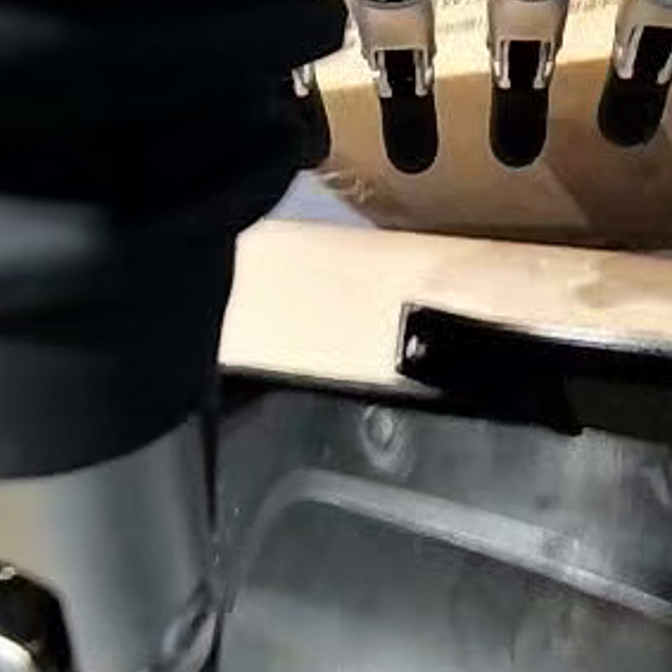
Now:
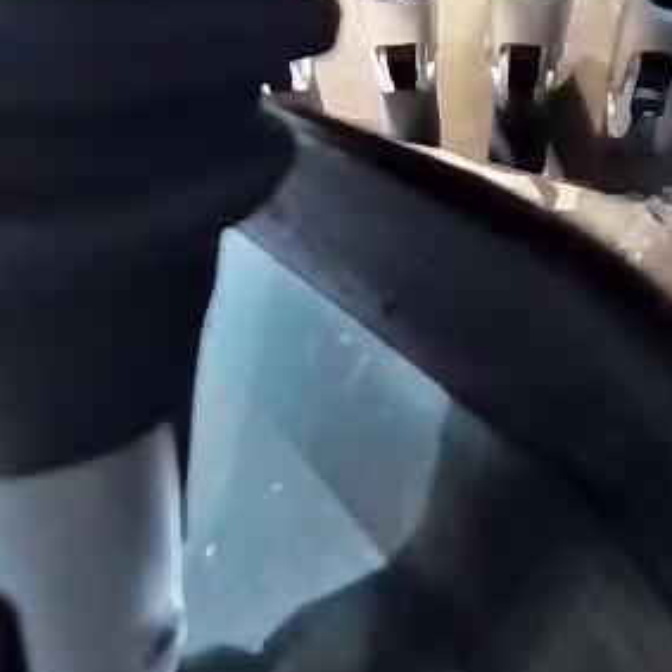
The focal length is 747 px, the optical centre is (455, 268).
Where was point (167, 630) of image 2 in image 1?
on the gripper
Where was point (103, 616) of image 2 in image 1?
on the gripper
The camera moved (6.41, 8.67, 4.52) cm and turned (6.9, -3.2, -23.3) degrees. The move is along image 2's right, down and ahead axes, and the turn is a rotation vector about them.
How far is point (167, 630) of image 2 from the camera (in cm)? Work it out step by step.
Match in image 1: it moves with the camera, so can't triangulate
Depth ≈ 7.8 cm
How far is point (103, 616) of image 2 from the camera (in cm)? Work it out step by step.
Match in image 1: it moves with the camera, so can't triangulate
Depth ≈ 7.0 cm
